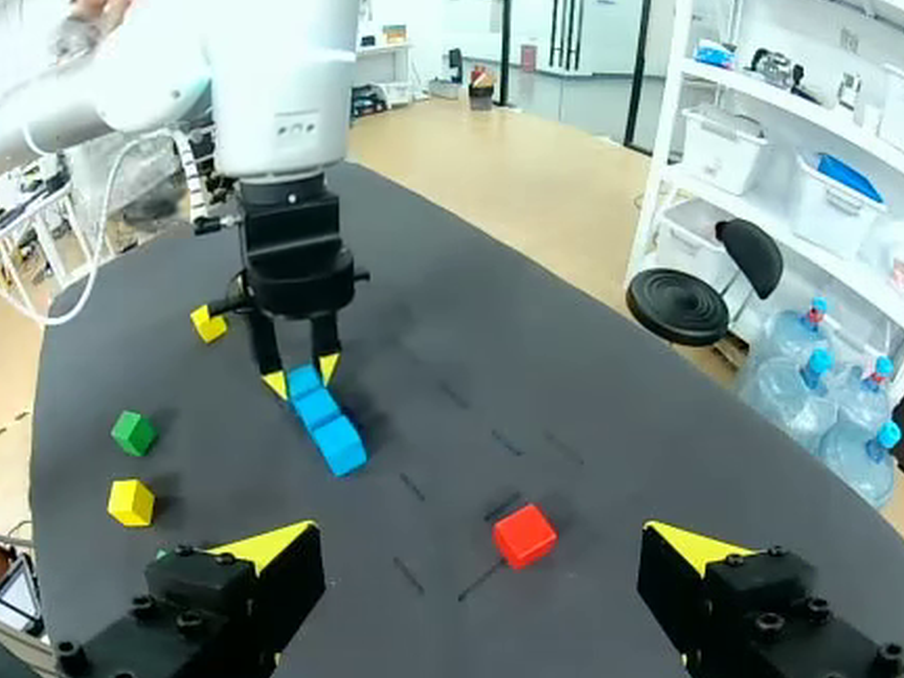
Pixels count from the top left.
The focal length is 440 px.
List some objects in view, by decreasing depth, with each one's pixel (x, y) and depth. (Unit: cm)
- clear plastic storage bin: [687, 241], 141.1 cm
- clear plastic storage bin: [725, 149], 113.3 cm
- black stool: [681, 308], 112.5 cm
- large plastic water bottle: [794, 335], 101.7 cm
- clear plastic storage bin: [827, 212], 94.6 cm
- large plastic water bottle: [794, 396], 89.1 cm
- large plastic water bottle: [861, 398], 86.5 cm
- yellow cube: [208, 327], 42.3 cm
- blue cube: [302, 381], 36.0 cm
- blue cube: [317, 409], 34.1 cm
- blue cube: [337, 440], 32.2 cm
- green cube: [134, 434], 31.1 cm
- red cube: [522, 536], 27.6 cm

